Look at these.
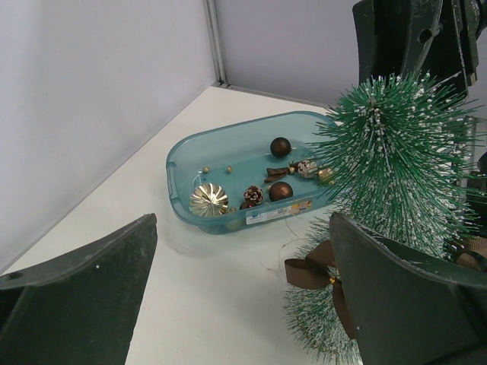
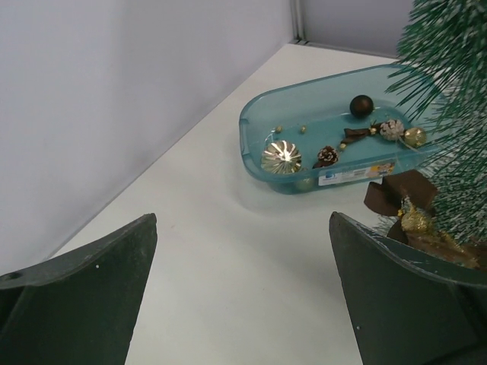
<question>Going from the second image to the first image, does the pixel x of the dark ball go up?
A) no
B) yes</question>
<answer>A</answer>
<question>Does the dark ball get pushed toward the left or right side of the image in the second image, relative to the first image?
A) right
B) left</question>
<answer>A</answer>
